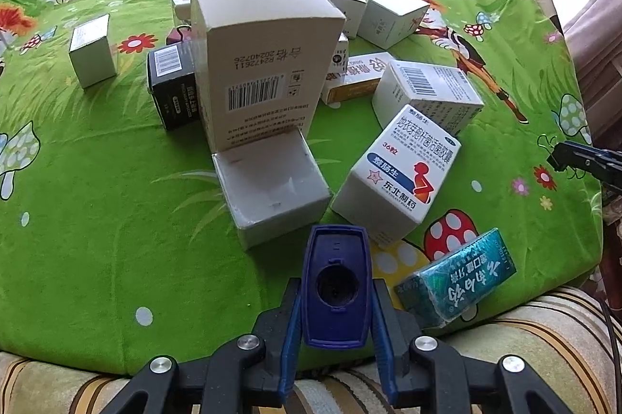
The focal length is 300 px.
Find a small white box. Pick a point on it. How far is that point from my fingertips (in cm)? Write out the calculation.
Where the fingertips would meet: at (333, 286), depth ≈ 13.1 cm
Small white box: at (270, 192), depth ≈ 12.4 cm
Ahead = object depth - fingertip depth = 12.4 - 13.1 = -0.7 cm
Right of the fingertips ≈ -2.7 cm
Down from the fingertips ≈ -4.2 cm
Straight-line distance = sqrt(ahead^2 + right^2 + down^2) = sqrt((-0.7)^2 + (-2.7)^2 + (-4.2)^2) = 5.0 cm
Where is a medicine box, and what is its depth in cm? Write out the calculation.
Position in the image: (398, 176)
Opposite edges: (365, 152), (431, 202)
Span in pixels = sqrt((431 - 365)^2 + (202 - 152)^2) = 83 px
Real span ≈ 3.9 cm
Depth = focal length * real span / span in pixels = 300 * 3.9 / 83 = 14.1 cm
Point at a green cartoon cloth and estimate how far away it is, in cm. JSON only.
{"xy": [100, 214], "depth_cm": 12.9}
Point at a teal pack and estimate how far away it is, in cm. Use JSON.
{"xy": [456, 277], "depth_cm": 13.5}
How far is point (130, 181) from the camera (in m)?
0.141
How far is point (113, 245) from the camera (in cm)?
12.5
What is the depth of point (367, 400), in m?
0.105
